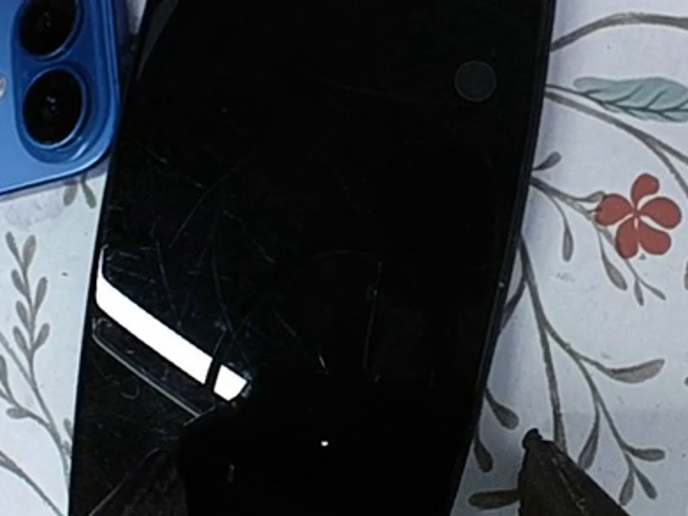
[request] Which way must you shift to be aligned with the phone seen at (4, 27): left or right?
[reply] Left, as far as I can tell.
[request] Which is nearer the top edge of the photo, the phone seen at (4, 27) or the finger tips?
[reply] The phone seen at (4, 27) is closer to the top edge than the finger tips.
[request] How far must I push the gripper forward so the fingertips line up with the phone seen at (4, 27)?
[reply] Around 5.0 centimeters to go.
